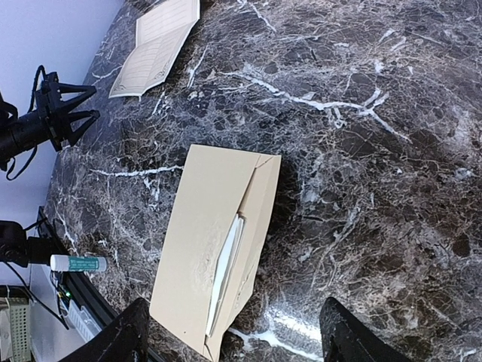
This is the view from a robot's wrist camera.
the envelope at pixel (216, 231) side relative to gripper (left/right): Left
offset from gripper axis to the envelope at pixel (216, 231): 1 inch left, then 3 inches down
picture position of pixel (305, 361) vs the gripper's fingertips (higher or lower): Lower
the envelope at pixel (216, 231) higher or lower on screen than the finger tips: Higher
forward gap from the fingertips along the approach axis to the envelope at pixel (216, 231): 6 inches
